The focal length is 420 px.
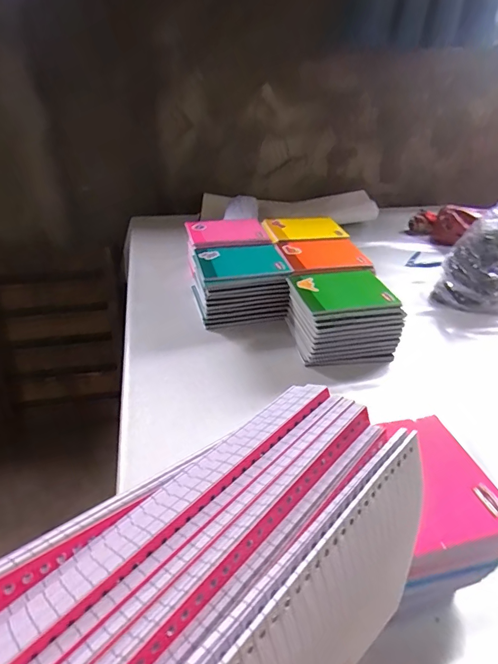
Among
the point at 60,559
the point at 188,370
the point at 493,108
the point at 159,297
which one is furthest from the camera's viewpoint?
the point at 493,108

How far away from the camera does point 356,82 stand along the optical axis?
1396mm

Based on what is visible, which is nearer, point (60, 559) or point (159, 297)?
point (60, 559)

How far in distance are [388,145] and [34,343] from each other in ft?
4.99

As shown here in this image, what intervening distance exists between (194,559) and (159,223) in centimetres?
138.8

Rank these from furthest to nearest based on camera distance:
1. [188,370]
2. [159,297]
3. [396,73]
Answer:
[396,73] > [159,297] > [188,370]

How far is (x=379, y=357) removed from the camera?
2.854 feet

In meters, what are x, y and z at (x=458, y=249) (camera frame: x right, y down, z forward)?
(0.517, -0.204, 1.029)

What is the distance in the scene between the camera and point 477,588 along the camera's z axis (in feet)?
1.70

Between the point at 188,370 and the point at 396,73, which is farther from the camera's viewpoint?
the point at 396,73

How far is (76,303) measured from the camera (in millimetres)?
1555

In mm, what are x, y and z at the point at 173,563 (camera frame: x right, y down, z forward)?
(-28, 87, 156)

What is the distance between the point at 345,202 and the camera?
4.673 ft

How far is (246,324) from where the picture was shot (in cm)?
95.8

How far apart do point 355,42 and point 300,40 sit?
0.549 feet

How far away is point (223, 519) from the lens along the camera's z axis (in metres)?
0.17

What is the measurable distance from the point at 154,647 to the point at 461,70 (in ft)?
5.71

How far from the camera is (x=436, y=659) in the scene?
18.17 inches

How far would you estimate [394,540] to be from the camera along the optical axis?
20.8 centimetres

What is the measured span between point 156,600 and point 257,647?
0.04 m

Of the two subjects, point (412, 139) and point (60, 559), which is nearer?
point (60, 559)

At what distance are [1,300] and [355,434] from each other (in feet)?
5.26

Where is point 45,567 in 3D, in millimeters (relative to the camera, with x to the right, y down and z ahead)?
(-81, 94, 166)
